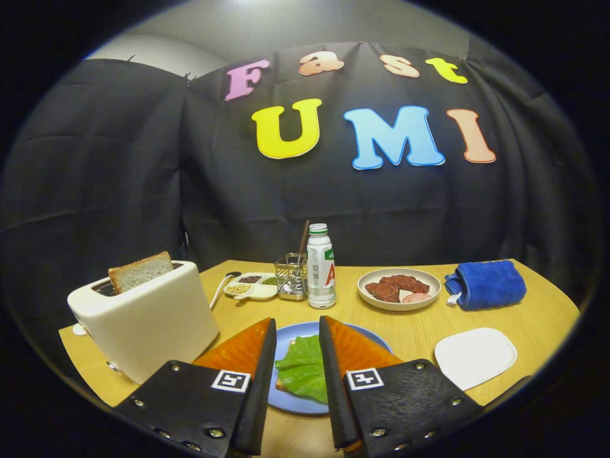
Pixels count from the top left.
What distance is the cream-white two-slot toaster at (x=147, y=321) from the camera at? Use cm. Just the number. 16.6
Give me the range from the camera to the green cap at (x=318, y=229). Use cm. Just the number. 41.1
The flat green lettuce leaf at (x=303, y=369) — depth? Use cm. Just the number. 20.6
